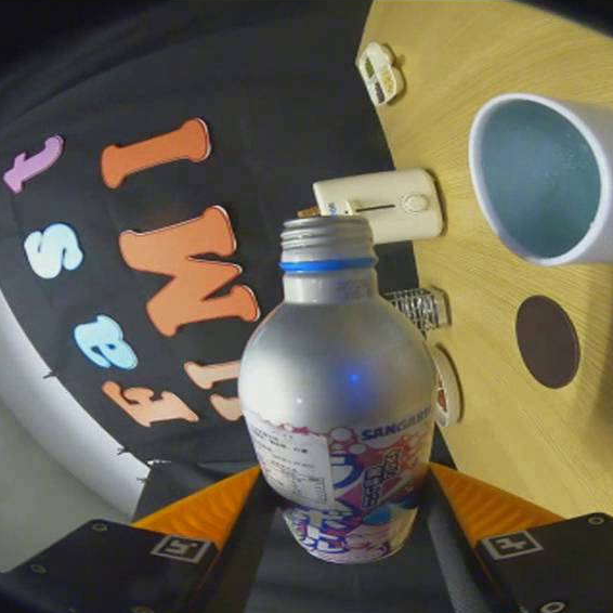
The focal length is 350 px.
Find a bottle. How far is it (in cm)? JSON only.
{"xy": [339, 376], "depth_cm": 9.4}
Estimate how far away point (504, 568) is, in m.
0.062
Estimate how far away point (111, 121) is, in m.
0.524
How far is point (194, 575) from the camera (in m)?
0.062
